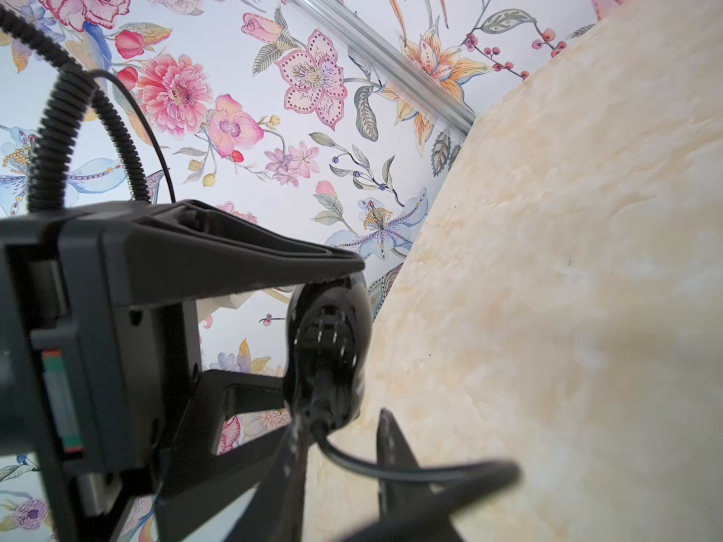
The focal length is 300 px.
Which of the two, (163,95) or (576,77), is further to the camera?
(163,95)

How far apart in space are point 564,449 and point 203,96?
0.62 meters

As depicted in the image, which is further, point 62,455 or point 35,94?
point 35,94

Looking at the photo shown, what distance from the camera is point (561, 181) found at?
301mm

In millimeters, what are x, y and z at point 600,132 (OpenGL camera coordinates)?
(218, 119, -290)

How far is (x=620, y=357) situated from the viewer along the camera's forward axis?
0.18 m

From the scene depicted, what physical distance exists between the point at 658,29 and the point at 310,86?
46.5 cm

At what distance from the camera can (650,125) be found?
0.25 meters

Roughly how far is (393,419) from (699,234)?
202mm

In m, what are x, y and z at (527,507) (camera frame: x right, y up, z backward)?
(0.093, -0.124, -0.183)

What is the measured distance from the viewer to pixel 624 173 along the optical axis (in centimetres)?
24.4

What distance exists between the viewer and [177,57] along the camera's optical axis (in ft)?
1.57

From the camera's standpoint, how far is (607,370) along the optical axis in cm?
18.4

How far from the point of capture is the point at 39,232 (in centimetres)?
6.1

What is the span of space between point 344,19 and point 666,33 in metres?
0.46

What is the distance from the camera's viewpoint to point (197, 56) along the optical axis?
1.604 ft

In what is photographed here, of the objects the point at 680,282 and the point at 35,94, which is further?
the point at 35,94
